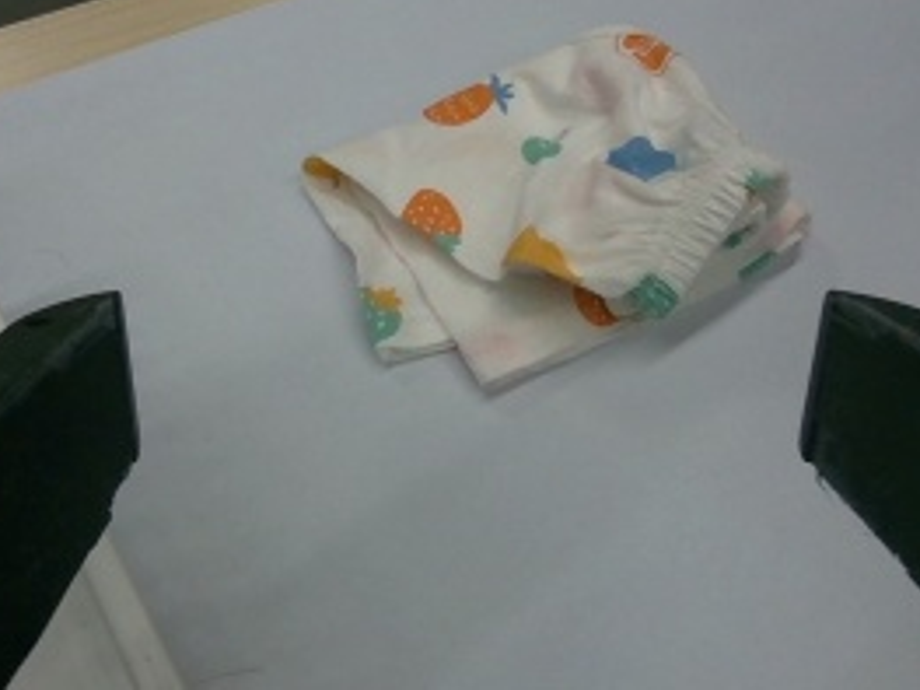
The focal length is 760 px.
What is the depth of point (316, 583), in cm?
19.8
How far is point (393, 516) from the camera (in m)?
0.212
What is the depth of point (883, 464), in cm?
7.6
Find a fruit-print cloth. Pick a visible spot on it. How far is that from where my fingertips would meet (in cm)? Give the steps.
Where the fingertips would meet: pixel (478, 313), depth ≈ 11.2 cm
Fruit-print cloth: pixel (571, 201), depth ≈ 26.4 cm
Ahead = object depth - fingertip depth = 26.4 - 11.2 = 15.2 cm
Right of the fingertips ≈ 4.7 cm
Down from the fingertips ≈ -3.0 cm
Straight-line distance = sqrt(ahead^2 + right^2 + down^2) = sqrt(15.2^2 + 4.7^2 + (-3.0)^2) = 16.2 cm
